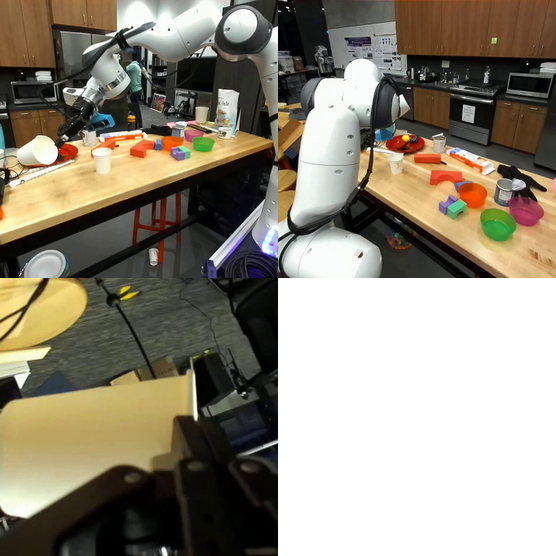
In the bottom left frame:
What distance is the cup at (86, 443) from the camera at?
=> It's about 17.3 centimeters away.
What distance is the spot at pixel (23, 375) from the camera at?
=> It's about 53.5 centimeters away.
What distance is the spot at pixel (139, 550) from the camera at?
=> It's about 12.4 centimeters away.
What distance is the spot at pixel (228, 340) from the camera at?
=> It's about 396.1 centimeters away.
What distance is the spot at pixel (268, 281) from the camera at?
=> It's about 209.3 centimeters away.
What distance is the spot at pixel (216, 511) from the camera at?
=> It's about 10.0 centimeters away.
